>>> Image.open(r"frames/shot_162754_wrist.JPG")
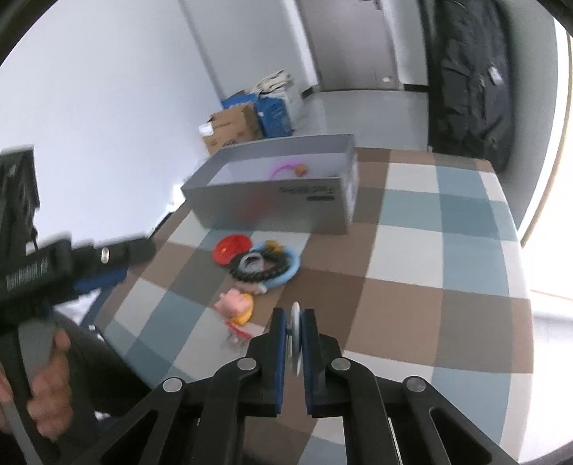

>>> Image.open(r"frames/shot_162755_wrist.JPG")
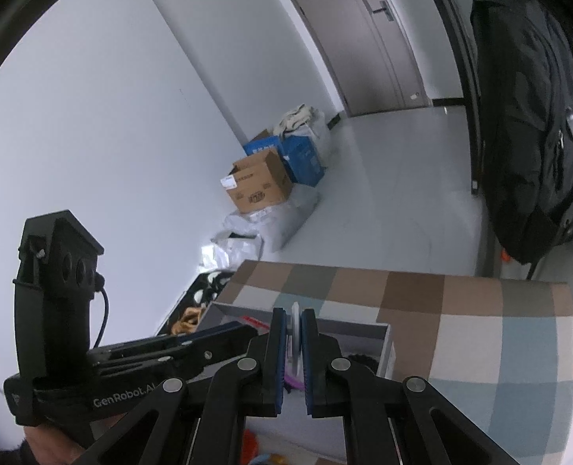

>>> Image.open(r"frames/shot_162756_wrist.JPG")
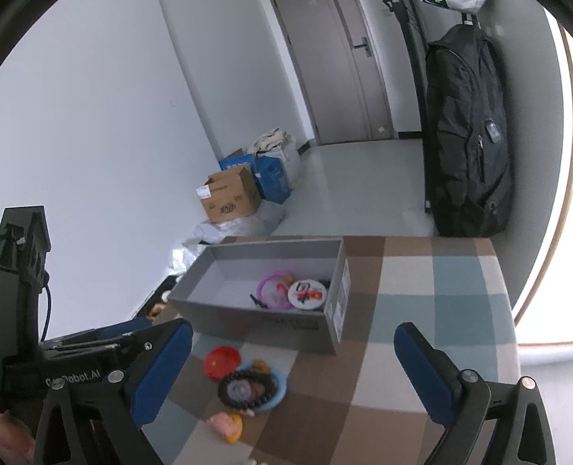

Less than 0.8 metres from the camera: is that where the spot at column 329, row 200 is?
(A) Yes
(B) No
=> B
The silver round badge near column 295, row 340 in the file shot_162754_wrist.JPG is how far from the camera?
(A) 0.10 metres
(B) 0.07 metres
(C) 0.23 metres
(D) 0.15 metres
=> A
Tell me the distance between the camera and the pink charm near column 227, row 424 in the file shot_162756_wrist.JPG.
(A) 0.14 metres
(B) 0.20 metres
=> A
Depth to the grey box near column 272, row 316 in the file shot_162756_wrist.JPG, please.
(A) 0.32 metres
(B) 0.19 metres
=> B
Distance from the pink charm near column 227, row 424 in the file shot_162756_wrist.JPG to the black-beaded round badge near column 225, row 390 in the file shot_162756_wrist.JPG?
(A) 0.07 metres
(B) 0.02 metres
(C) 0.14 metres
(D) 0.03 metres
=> D
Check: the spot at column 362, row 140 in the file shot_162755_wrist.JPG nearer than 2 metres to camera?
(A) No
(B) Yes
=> B
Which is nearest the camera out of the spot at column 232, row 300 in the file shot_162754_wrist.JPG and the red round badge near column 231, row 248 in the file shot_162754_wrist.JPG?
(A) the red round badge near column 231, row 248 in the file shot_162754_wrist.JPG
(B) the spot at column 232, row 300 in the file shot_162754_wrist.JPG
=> B
